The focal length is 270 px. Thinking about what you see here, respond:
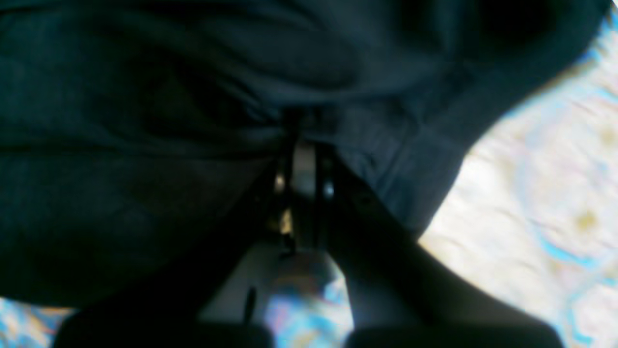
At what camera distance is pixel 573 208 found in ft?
0.382

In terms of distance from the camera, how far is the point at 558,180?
0.377 ft

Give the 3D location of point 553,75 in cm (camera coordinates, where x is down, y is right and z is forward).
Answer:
(-4.1, 10.1, 10.8)

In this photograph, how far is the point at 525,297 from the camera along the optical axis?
11.8cm

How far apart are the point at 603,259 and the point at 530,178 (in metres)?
0.055

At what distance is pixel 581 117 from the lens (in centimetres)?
11.4

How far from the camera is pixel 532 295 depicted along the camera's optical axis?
118 mm

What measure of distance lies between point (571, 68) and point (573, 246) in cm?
7.8

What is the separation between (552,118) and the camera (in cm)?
11.3

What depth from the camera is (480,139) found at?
0.354 ft

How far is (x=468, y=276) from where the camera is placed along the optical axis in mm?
115

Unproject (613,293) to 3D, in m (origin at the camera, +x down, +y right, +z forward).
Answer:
(0.056, 0.143, 0.121)

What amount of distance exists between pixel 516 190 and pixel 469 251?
3.3 cm

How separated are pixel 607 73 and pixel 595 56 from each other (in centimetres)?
1.1
